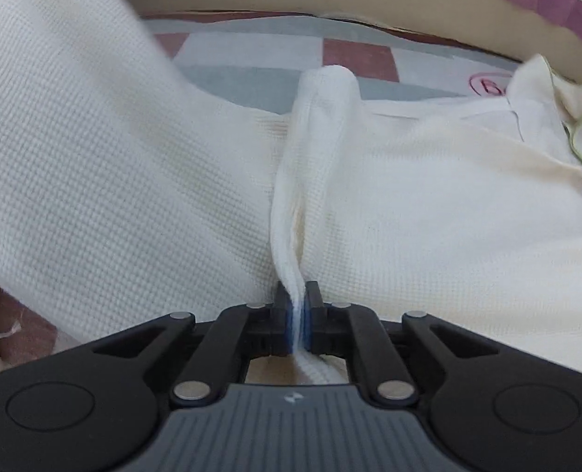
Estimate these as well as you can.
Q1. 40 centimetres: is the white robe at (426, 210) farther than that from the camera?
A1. no

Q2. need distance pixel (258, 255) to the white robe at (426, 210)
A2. 9.8 centimetres

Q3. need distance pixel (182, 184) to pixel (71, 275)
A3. 5.5 centimetres

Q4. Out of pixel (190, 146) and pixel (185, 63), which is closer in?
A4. pixel (190, 146)

